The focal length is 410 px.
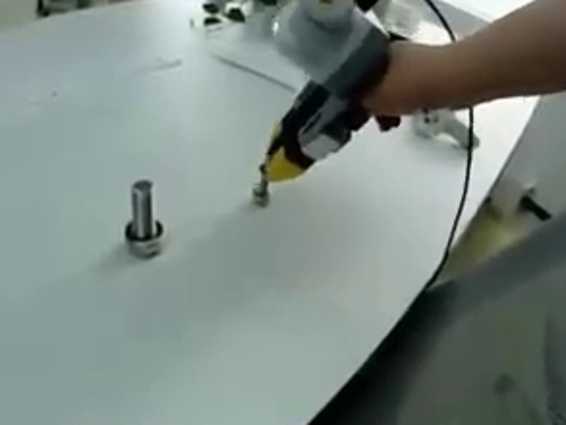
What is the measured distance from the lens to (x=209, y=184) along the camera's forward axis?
44.5 cm

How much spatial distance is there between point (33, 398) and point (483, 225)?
2147mm

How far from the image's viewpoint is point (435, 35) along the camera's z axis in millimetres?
1638

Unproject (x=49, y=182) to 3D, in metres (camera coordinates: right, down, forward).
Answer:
(-0.256, -0.038, 0.400)

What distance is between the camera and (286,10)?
0.286 meters

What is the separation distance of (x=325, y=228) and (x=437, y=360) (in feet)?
0.576

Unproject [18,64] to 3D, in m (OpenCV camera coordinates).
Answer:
(-0.511, -0.316, 0.660)

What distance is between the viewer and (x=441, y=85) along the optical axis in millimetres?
291

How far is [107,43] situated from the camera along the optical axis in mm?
785

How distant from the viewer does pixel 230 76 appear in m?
0.709

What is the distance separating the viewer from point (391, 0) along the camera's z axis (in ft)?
3.937

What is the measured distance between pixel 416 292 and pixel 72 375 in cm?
31.5

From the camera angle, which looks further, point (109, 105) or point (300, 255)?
point (109, 105)

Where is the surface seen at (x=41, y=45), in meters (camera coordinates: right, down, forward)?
(-0.524, -0.399, 0.758)

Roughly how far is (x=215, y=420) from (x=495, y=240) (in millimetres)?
2000

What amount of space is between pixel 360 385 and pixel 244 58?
2.226 feet

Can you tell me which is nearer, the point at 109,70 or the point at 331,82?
the point at 331,82

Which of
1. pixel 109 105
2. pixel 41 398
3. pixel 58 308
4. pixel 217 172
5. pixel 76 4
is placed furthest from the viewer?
pixel 76 4

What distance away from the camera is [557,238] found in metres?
0.298

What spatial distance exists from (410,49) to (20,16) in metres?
3.219

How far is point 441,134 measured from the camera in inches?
27.64

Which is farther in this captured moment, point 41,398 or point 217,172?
point 217,172

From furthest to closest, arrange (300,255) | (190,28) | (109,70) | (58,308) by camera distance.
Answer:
(190,28)
(109,70)
(300,255)
(58,308)
